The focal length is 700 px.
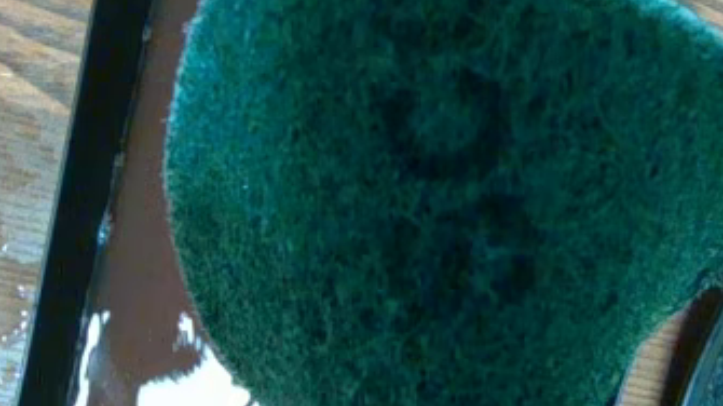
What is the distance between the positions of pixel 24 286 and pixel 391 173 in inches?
9.26

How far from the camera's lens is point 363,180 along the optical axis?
6.5 centimetres

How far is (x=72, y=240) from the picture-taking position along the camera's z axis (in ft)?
0.770

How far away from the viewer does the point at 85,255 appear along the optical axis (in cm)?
24.8

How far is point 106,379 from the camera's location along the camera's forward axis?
26.4 centimetres

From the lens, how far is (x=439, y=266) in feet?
0.209

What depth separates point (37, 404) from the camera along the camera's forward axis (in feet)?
0.800

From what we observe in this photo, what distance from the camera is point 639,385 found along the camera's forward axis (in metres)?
0.268

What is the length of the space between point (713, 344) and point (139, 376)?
209 millimetres

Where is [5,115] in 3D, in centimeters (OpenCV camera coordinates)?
(-12.2, -3.0, 25.3)

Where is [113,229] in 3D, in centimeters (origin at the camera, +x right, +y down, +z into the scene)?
(-8.7, 0.9, 25.6)

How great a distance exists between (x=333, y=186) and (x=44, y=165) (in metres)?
0.219

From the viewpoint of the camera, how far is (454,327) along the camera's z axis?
0.064 metres

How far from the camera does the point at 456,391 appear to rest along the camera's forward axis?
0.064m

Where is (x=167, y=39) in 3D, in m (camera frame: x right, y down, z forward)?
(-0.065, -0.056, 0.245)
